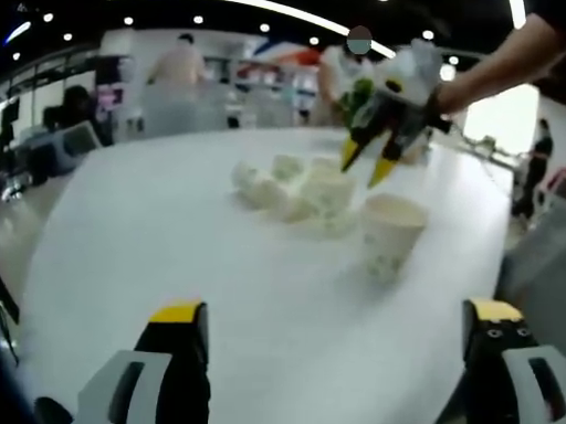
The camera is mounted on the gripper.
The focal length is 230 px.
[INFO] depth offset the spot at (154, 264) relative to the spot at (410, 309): 0.05 m.
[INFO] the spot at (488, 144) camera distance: 2.60 m.
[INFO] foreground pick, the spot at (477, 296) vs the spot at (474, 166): The spot at (477, 296).
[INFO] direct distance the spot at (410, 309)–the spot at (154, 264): 0.30 m.
